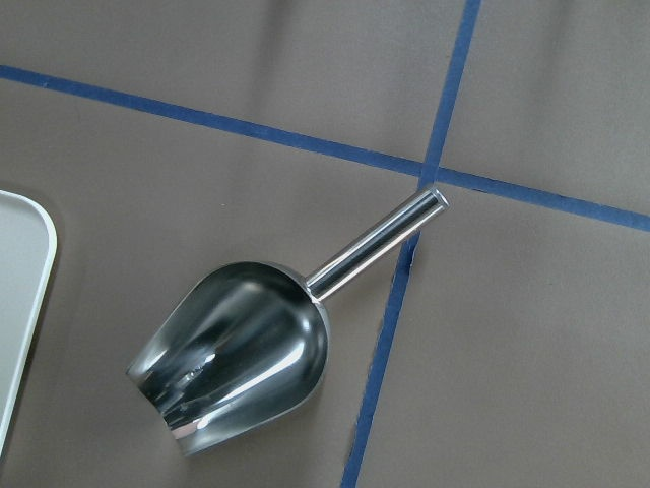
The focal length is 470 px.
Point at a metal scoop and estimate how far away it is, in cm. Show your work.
Location: (236, 358)
Endpoints: (158, 409), (445, 200)
Apparent span = sqrt((445 - 158)^2 + (409 - 200)^2) = 355 px
Real span: about 22.8 cm
Depth = focal length * real span / apparent span = 470 * 22.8 / 355 = 30.2 cm
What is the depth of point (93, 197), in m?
0.341
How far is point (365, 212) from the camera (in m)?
0.324
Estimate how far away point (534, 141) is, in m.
0.317
